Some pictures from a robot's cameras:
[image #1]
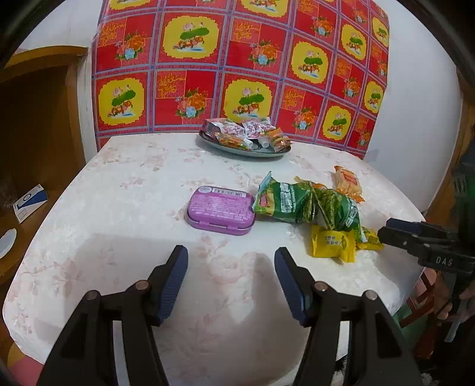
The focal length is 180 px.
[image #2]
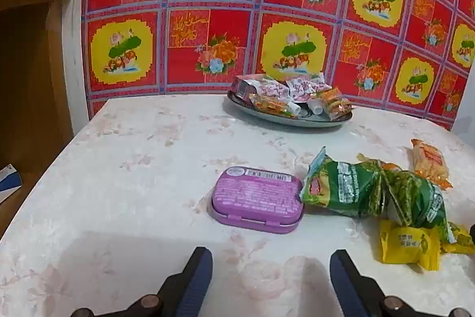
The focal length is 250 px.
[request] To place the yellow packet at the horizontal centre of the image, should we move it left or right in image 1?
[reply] left
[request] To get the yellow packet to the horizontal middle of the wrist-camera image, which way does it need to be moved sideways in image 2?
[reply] left
